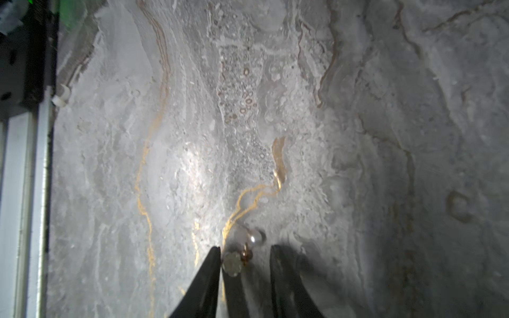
Prompt: In the left-right direction, how far is the loose earring seen at (233,264) from the fingers?
Response: For the fingers to line up with the loose earring seen at (233,264), the hand should shift 8 mm left.

Prompt: Tell me the up/down offset of the loose earring seen at (233,264) relative to the end effector's line of sight in the wrist image.
Response: Aligning the fingers with the loose earring seen at (233,264), as seen in the wrist camera, takes a vertical move of 7 mm down.

